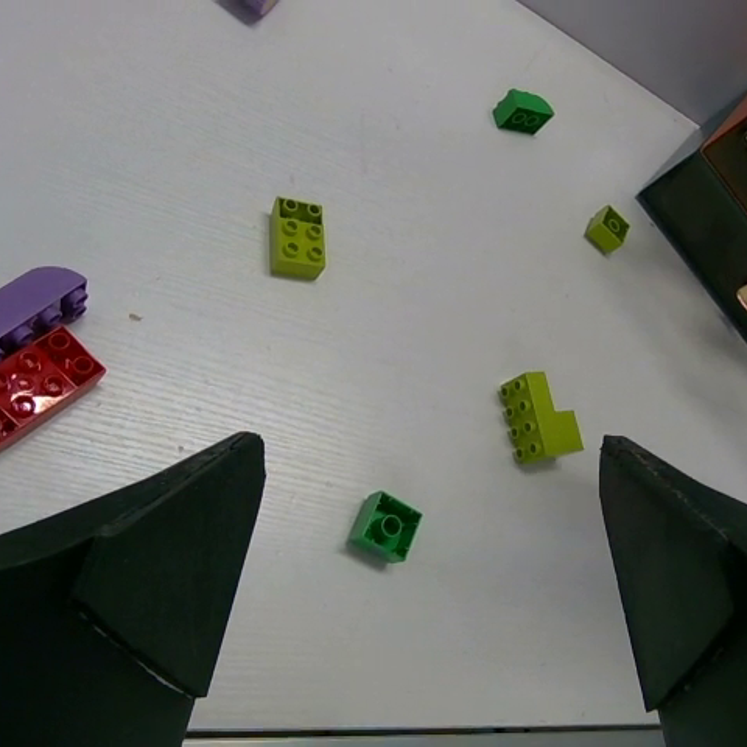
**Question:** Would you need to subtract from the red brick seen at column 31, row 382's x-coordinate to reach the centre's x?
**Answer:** no

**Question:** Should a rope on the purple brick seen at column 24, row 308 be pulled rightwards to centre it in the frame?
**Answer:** yes

